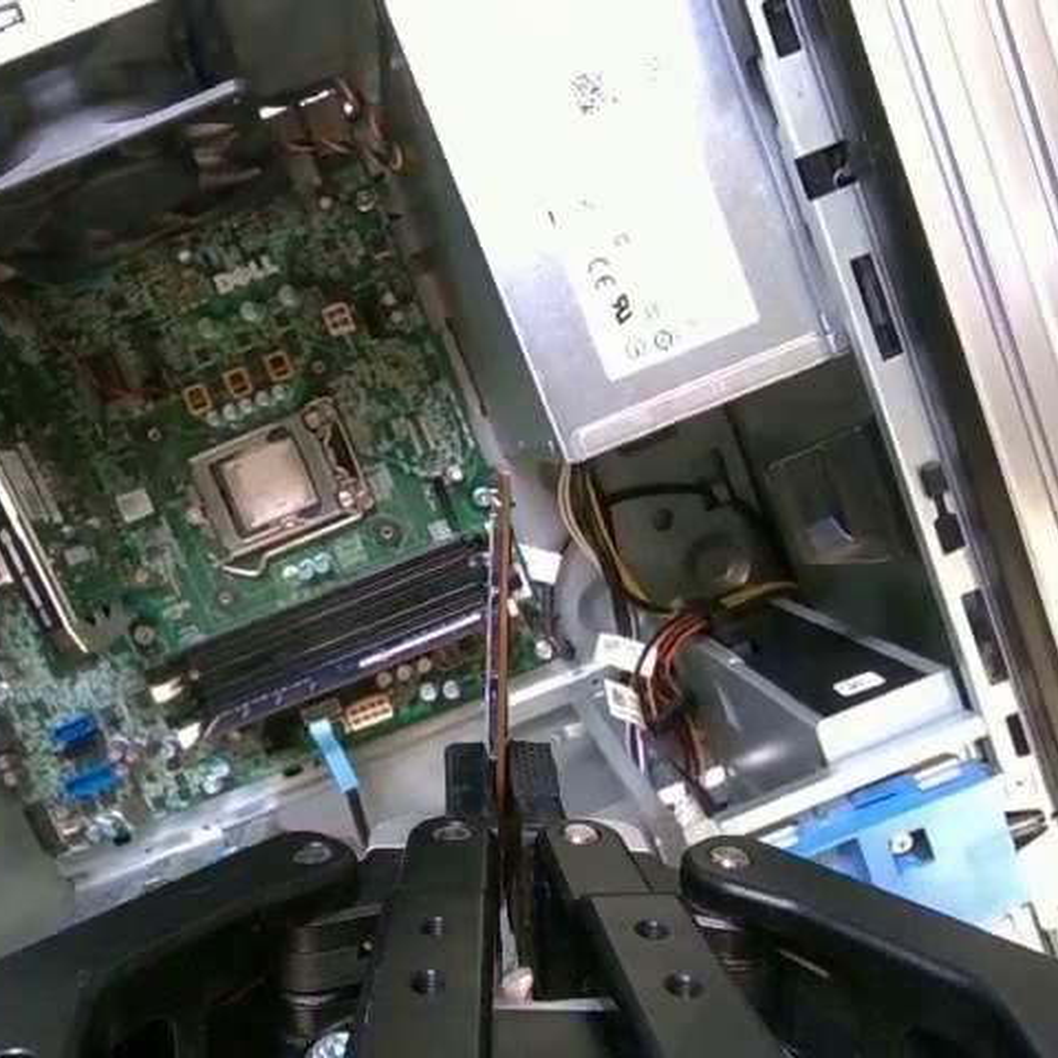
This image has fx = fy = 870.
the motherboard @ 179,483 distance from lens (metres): 0.37
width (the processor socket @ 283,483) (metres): 0.07
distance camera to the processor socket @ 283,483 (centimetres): 37
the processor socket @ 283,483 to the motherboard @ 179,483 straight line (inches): 2
